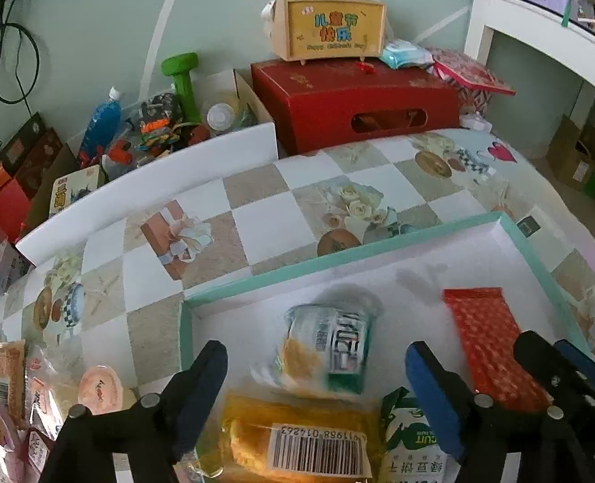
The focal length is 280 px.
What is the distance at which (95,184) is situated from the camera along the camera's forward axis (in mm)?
345

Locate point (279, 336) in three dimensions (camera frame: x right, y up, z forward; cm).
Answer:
(-1.3, -6.6, 18.6)

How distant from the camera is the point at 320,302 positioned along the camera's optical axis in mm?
199

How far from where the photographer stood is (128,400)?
14.2 cm

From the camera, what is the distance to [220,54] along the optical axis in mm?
452

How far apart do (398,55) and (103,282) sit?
0.584 metres

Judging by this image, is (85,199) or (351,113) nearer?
(85,199)

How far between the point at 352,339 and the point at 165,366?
0.141 meters

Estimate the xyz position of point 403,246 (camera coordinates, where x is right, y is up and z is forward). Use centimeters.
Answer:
(8.1, -0.2, 20.2)

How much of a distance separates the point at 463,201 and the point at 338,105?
22.0 cm

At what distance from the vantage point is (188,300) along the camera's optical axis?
179mm

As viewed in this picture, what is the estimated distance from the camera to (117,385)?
137mm

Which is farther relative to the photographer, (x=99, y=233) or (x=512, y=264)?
(x=99, y=233)

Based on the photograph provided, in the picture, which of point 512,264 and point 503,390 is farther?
point 512,264

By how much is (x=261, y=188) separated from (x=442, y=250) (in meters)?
0.183

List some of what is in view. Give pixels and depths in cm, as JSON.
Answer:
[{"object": "barcode label", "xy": [298, 444], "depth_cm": 10.1}, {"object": "peach-lidded round jelly cup", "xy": [100, 390], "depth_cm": 13.4}, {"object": "green-and-white crinkly corn snack bag", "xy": [329, 345], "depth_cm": 15.4}]

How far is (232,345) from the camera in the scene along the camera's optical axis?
184 mm

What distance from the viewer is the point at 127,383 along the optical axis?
0.553 feet
